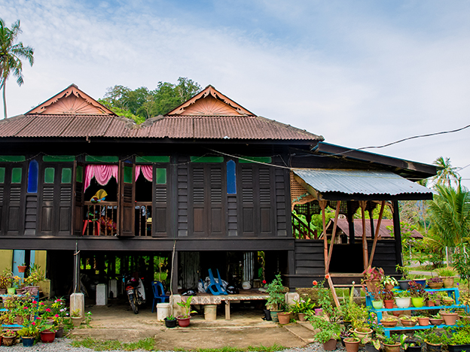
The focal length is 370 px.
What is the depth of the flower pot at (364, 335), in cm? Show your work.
Opposite edges: (353, 332), (372, 332)
True size ≈ 34.1 cm
Size in the image = 372 - 353 = 19 px
Distance from the camera = focal length * true size / size in the image = 370 * 34.1 / 19 = 664.1 cm
